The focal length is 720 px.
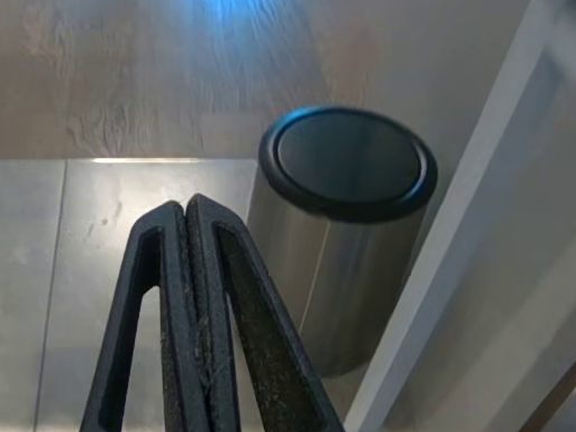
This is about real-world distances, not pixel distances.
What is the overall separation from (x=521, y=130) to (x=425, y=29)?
629 mm

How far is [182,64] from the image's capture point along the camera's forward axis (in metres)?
1.50

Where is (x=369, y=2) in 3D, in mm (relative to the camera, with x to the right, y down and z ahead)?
(174, -491, 1756)

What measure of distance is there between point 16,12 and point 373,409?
133.4 cm

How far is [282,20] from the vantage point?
1.66m

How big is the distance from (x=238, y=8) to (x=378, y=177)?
93.7 cm

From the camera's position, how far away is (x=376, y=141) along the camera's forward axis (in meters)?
0.91

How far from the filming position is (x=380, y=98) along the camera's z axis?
1168 mm

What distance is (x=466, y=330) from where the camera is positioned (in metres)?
0.87

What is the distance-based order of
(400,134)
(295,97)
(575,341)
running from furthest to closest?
(295,97)
(400,134)
(575,341)

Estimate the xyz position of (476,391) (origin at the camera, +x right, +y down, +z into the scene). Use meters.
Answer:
(0.204, 0.199, 0.851)

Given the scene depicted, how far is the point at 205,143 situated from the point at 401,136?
19.59 inches

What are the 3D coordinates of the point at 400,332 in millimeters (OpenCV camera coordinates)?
(74, 82, 520)

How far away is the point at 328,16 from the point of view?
169.1cm

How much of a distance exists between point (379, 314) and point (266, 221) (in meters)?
0.21

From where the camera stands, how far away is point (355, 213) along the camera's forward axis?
829 mm

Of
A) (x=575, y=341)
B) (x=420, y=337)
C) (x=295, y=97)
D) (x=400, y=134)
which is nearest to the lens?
(x=420, y=337)

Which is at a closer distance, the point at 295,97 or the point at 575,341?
the point at 575,341

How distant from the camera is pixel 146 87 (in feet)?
4.67

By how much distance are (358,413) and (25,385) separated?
1.724ft

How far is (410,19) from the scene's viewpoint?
1047mm
